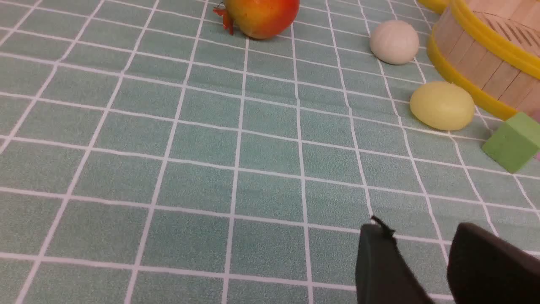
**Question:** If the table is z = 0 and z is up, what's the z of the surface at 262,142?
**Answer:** 0.000 m

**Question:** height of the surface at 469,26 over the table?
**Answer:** 0.060 m

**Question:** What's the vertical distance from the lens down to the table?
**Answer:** 0.204 m

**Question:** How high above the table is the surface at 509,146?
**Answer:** 0.020 m

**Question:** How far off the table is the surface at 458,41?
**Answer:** 0.041 m

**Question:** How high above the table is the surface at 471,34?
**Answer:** 0.055 m

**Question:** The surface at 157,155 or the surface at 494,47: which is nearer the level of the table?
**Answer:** the surface at 157,155

